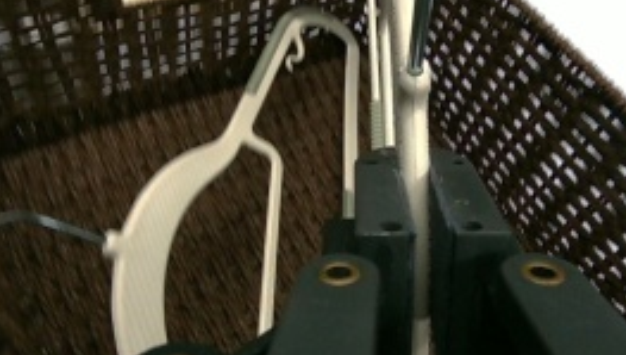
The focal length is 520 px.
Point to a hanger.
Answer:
(412, 127)

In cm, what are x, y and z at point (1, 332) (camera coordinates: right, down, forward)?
(-10.1, 5.0, 18.2)

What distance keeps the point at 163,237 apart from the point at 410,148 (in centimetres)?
13.0

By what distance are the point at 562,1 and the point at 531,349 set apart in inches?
19.44

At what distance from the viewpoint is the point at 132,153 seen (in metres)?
0.301

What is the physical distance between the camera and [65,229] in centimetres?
27.1

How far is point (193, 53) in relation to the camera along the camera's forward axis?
323 millimetres

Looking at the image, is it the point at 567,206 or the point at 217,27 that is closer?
the point at 567,206

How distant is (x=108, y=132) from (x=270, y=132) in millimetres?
92

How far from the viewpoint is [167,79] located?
1.079 feet

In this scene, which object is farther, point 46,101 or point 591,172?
point 46,101

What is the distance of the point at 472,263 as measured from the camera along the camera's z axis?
77mm

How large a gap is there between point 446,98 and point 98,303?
0.741ft

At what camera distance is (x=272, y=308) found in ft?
0.869

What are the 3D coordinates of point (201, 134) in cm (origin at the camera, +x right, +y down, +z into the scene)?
(-6.5, -2.6, 31.5)

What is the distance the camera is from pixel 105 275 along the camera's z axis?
0.867 ft

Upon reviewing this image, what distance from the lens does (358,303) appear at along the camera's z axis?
66mm

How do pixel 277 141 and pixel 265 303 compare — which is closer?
pixel 265 303
